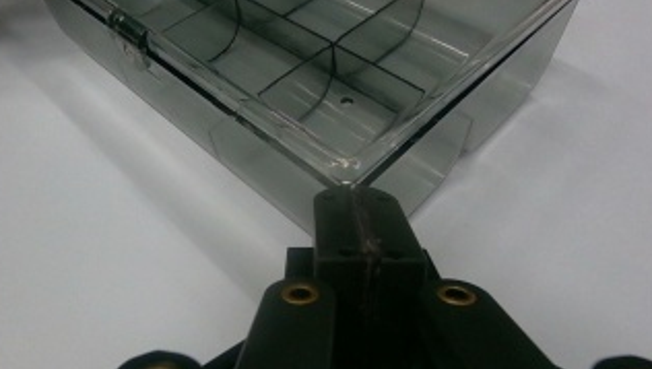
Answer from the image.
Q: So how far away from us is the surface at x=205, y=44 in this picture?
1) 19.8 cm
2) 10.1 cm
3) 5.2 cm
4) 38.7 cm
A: 1)
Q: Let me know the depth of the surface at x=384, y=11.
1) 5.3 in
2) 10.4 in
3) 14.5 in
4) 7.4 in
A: 4)
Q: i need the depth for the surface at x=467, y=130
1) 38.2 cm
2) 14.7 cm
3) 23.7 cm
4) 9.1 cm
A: 2)
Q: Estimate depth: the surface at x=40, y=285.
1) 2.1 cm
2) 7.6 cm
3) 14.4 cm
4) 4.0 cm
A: 3)
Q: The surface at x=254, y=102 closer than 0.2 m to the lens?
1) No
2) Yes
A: 2)
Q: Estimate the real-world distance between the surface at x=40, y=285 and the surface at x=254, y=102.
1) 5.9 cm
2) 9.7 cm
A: 2)
